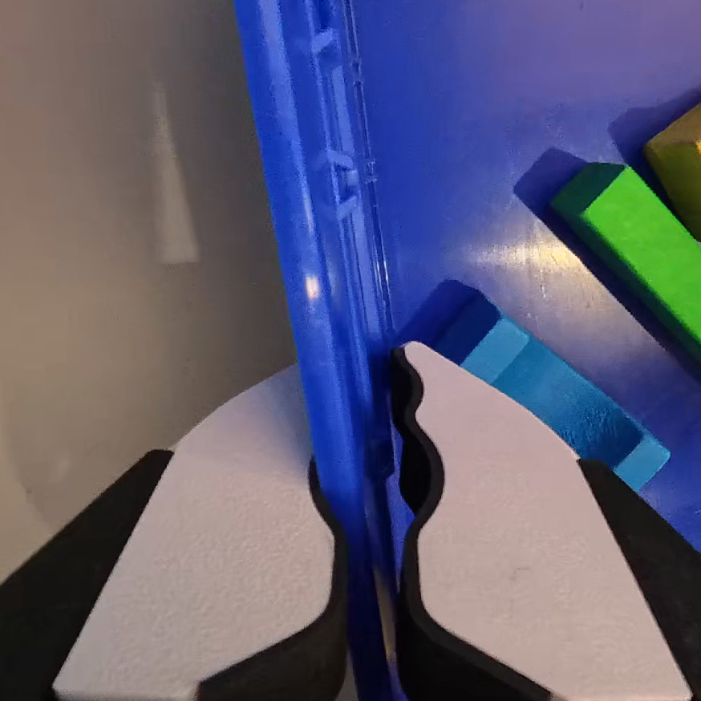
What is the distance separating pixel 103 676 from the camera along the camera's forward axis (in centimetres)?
6.4

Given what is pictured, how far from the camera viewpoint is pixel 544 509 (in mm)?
84

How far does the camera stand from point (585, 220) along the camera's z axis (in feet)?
0.494

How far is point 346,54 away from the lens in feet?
0.512

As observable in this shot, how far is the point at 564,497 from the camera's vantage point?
8.6cm

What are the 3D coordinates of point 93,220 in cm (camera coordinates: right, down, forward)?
(-6.7, -3.4, 17.9)

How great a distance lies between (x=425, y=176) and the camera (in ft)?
0.564

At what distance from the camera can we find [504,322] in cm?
15.1

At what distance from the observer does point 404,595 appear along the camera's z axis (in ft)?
0.241

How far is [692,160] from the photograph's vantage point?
0.484ft
